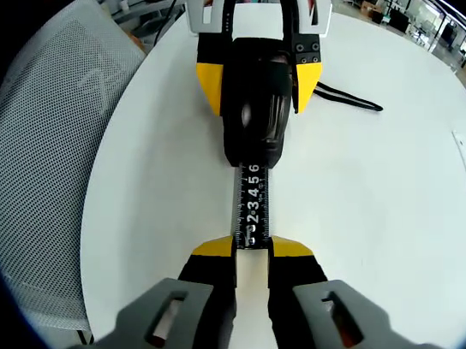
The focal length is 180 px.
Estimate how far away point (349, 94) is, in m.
0.189
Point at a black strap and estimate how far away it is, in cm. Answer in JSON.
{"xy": [347, 99], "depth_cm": 18.4}
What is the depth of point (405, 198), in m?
0.134
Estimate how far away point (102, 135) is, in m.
0.186
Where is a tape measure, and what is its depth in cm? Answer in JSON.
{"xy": [252, 232], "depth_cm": 11.5}
